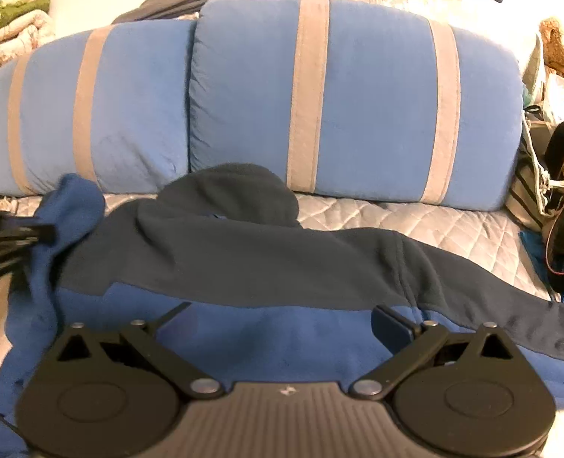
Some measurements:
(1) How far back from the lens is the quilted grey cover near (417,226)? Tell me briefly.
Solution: Close to 351 mm.
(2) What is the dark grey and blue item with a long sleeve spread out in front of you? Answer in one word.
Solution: Jacket
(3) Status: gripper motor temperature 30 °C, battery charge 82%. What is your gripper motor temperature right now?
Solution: My gripper motor temperature is 30 °C.
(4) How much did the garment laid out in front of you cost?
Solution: I can't tell its price from what I see.
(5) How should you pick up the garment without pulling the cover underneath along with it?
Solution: I should pinch only a raised fold of the garment's fabric and lift it slowly straight up.
